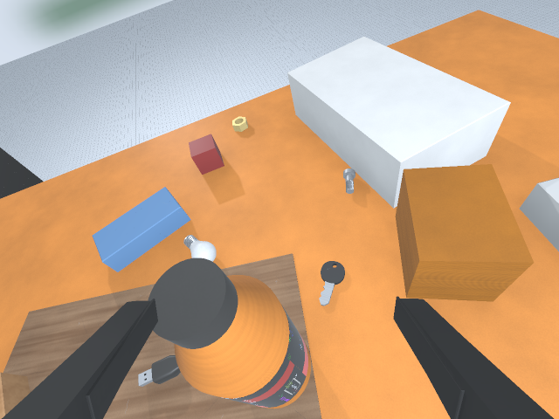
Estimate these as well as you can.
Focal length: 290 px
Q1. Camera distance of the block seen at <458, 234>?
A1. 0.176 m

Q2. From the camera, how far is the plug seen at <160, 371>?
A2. 0.213 m

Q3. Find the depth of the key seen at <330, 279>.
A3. 0.237 m

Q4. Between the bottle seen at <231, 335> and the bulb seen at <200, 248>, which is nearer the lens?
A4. the bottle

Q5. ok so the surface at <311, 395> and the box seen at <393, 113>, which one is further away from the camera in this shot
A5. the box seen at <393, 113>

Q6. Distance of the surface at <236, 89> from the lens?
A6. 1.902 m

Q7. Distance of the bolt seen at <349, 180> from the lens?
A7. 0.289 m

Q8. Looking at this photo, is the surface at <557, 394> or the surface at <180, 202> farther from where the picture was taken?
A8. the surface at <180, 202>

